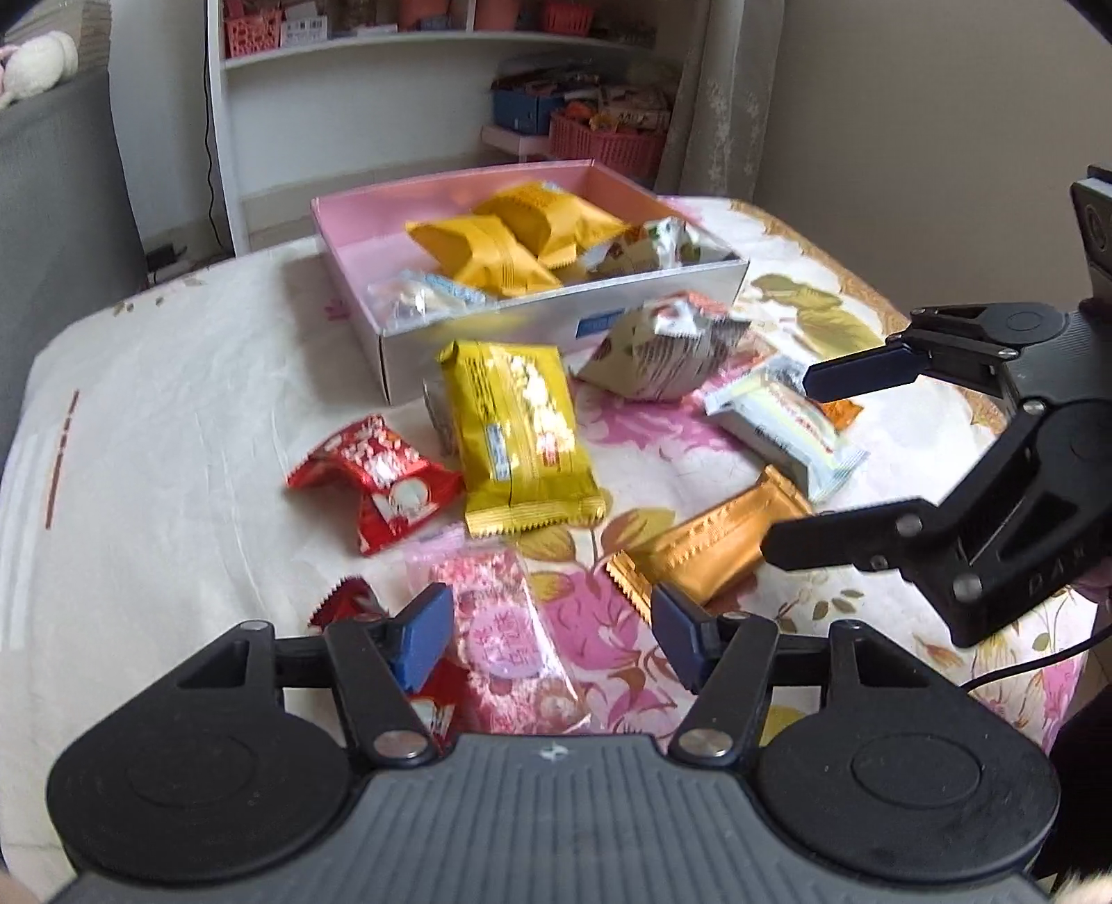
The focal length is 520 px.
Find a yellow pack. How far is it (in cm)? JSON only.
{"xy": [527, 466], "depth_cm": 20.8}
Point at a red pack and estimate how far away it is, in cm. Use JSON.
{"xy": [407, 487], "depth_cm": 19.8}
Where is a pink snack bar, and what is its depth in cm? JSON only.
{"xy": [519, 685], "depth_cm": 15.3}
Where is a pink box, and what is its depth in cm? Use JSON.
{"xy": [361, 224], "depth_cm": 34.5}
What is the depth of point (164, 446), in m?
0.217
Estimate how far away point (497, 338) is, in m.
0.254
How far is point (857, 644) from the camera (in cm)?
8.0
